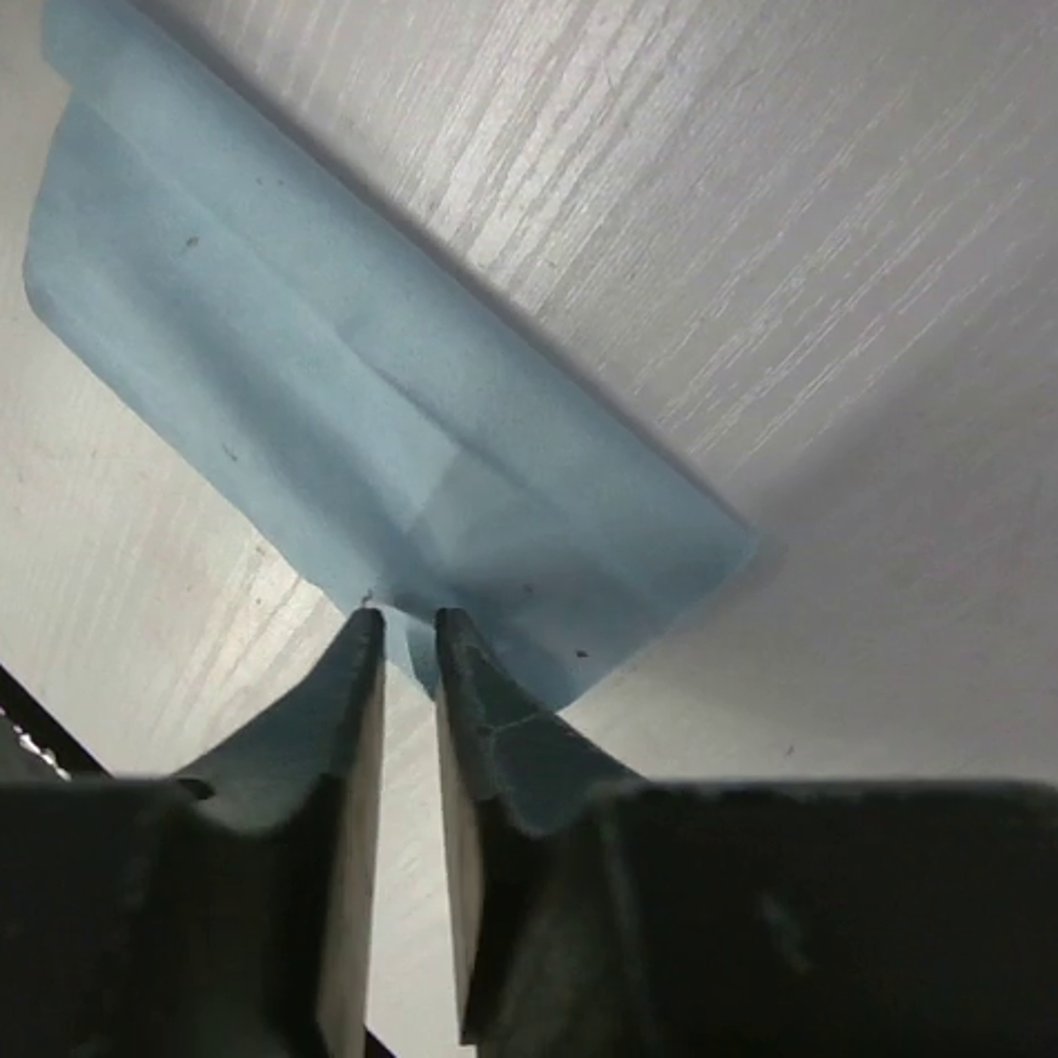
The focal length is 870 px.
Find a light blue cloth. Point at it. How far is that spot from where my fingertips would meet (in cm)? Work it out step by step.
Where the fingertips would meet: pixel (410, 624), depth ≈ 14.9 cm
Light blue cloth: pixel (404, 446), depth ≈ 14.5 cm
Ahead = object depth - fingertip depth = 14.5 - 14.9 = -0.4 cm
Right of the fingertips ≈ -0.1 cm
Down from the fingertips ≈ -3.0 cm
Distance = √(ahead² + right² + down²) = √((-0.4)² + (-0.1)² + (-3.0)²) = 3.0 cm
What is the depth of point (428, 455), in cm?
14.4
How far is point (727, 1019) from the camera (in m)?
0.029
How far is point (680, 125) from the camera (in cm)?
10.7
